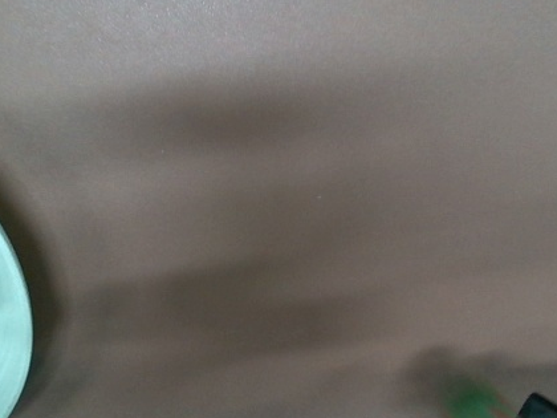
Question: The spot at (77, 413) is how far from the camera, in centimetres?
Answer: 25.8cm.

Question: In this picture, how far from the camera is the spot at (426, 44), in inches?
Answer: Somewhere near 8.9in.

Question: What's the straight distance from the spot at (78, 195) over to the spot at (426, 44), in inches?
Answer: Estimated: 6.5in.

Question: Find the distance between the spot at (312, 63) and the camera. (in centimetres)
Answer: 22.2cm or so.

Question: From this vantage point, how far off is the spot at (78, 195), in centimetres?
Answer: It's 22.5cm away.

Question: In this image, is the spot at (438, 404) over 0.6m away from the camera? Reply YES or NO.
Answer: NO

